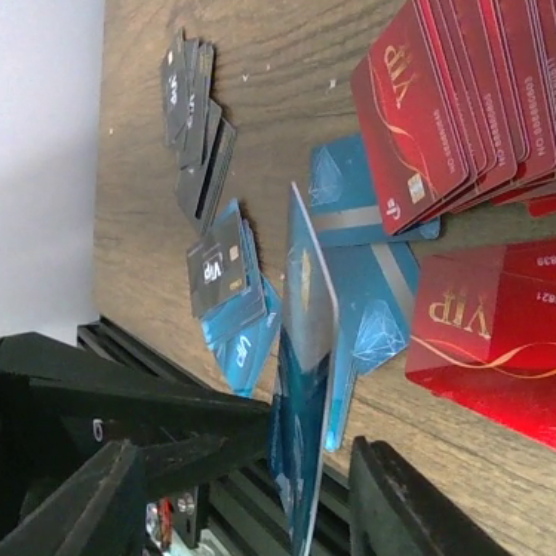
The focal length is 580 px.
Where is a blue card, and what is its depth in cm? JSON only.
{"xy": [344, 206], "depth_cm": 28.3}
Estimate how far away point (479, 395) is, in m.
0.214
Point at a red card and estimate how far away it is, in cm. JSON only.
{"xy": [531, 353], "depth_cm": 19.7}
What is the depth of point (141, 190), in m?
0.551
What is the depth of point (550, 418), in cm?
19.0
